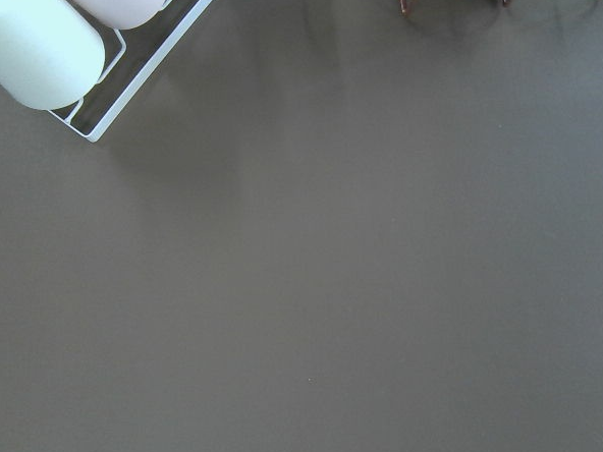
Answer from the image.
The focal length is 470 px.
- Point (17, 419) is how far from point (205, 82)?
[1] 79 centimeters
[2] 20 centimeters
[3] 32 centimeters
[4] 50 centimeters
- [3]
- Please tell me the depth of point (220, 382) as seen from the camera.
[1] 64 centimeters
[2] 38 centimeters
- [2]
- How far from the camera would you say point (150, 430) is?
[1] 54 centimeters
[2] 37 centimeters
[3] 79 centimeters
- [2]
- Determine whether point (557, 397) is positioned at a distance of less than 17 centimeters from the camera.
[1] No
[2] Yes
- [1]
